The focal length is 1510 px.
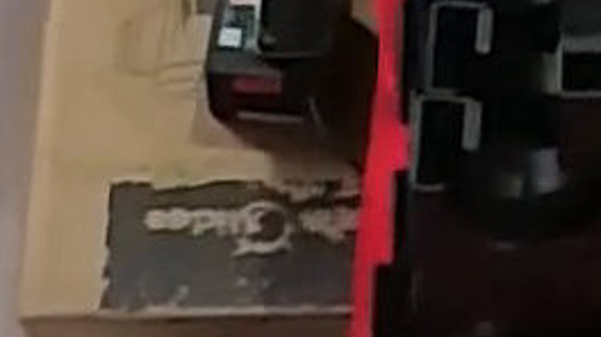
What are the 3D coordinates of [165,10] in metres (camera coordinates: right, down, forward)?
(-0.081, -0.094, 0.903)

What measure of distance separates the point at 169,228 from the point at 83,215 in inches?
2.04

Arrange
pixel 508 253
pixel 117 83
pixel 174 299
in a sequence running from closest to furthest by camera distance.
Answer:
pixel 508 253
pixel 174 299
pixel 117 83

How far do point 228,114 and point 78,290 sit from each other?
5.10 inches

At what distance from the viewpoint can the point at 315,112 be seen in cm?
82.9

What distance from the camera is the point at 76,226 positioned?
82.0cm

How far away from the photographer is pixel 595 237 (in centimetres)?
32.3

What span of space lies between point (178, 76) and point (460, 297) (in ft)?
1.722

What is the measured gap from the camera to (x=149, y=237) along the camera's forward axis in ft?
2.636

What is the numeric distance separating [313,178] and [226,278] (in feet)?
0.253

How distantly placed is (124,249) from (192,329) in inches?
2.23

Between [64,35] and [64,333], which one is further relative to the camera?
[64,35]

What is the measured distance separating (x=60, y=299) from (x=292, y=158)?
0.150m

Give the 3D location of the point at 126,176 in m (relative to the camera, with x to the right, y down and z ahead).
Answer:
(-0.095, 0.004, 0.832)

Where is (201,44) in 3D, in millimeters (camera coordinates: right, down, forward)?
(-57, -72, 873)

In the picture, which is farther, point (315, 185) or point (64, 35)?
point (64, 35)

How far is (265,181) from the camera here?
0.828 m

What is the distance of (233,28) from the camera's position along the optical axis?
32.75 inches

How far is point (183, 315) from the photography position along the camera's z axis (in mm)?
779

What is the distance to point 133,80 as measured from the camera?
2.872ft

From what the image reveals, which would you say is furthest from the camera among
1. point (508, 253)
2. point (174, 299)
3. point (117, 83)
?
point (117, 83)

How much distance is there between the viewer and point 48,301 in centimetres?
77.2
